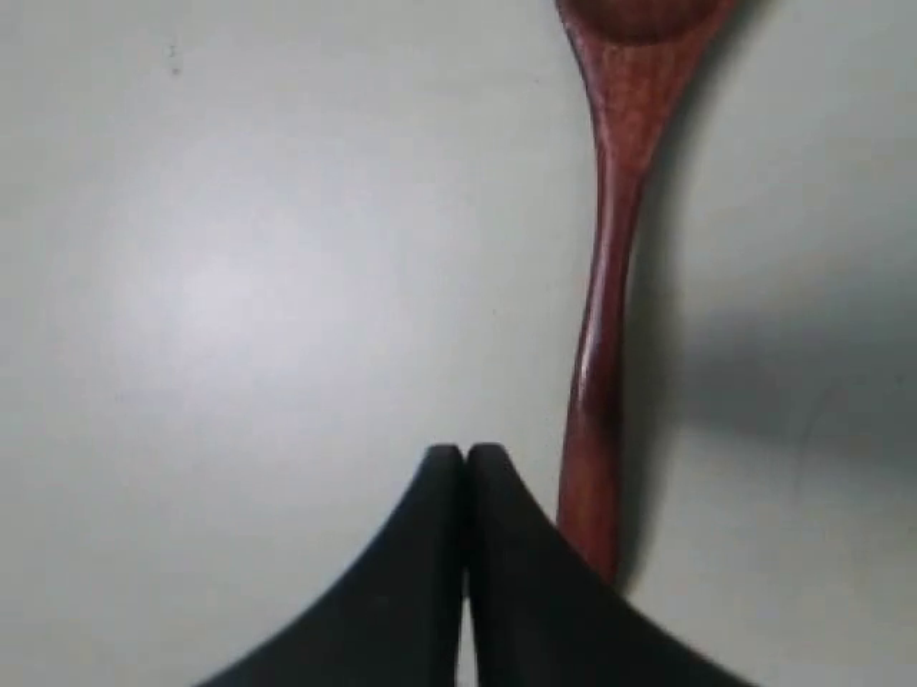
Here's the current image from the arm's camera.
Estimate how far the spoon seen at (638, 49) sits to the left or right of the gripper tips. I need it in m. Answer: right: 0.032 m
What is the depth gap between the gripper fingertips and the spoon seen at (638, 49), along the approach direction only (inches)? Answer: roughly 1.6 in
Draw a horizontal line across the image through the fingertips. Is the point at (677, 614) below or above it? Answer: below
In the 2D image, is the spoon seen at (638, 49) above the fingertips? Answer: yes
